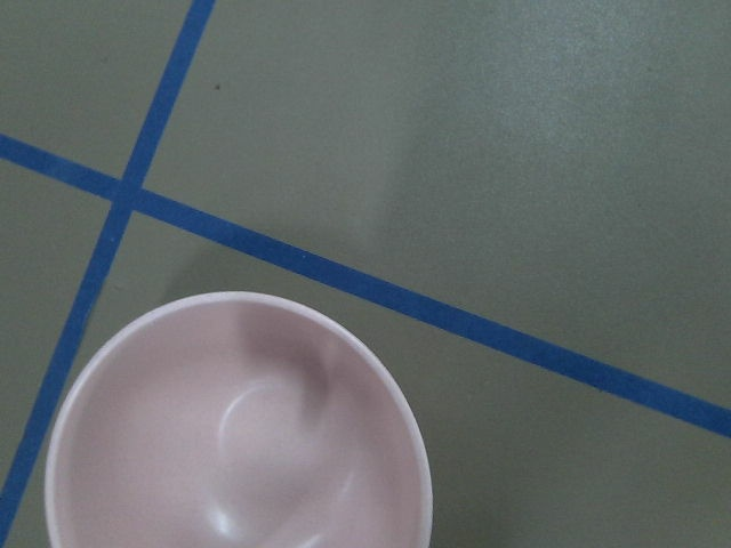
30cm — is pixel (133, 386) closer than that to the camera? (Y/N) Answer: Y.
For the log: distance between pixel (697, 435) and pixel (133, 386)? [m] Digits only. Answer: 0.210
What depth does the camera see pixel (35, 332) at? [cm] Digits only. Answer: 23.5
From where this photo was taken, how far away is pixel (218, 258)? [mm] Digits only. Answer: 227
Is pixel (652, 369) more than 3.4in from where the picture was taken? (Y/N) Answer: Y.
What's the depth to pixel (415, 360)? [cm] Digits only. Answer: 21.5
